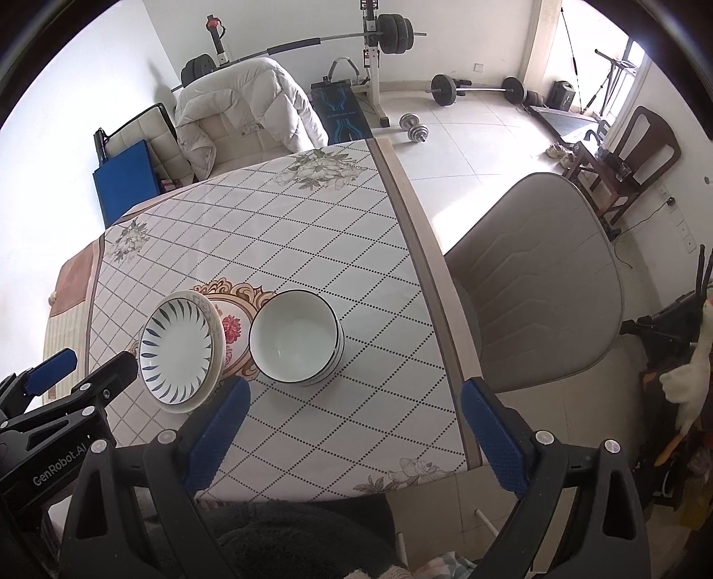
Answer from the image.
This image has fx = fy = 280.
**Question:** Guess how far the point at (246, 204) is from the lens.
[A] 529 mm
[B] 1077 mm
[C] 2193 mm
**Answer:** A

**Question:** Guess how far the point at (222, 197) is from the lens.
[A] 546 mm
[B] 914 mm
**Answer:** A

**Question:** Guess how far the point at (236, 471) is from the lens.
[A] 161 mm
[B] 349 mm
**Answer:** B

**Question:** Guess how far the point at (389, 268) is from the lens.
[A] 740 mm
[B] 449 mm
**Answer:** B

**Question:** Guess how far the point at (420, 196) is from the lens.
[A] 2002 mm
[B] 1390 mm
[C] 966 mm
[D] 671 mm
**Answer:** B

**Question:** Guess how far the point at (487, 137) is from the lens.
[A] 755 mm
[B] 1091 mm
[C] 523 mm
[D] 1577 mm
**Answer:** D

